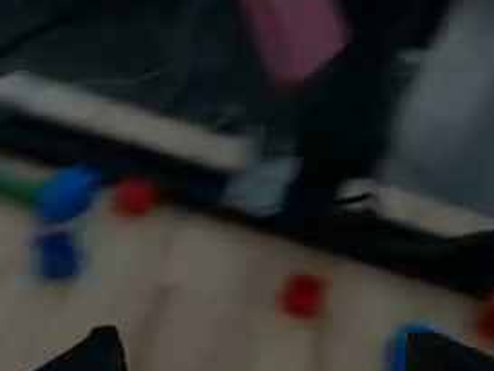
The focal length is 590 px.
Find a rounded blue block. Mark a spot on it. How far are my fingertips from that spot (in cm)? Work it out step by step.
Where the fingertips would meet: at (275, 360), depth: about 11.0 cm
Rounded blue block: at (66, 196), depth: about 52.1 cm
Forward = object depth - fingertip depth = 52.1 - 11.0 = 41.1 cm
Right of the fingertips: about -14.8 cm
Down from the fingertips: about -7.4 cm
Distance = sqrt(forward^2 + right^2 + down^2) = sqrt(41.1^2 + (-14.8)^2 + (-7.4)^2) = 44.3 cm
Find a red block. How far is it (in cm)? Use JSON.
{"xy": [303, 290], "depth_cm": 50.3}
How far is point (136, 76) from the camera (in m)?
2.724
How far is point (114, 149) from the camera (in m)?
0.633
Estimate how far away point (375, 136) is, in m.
0.523
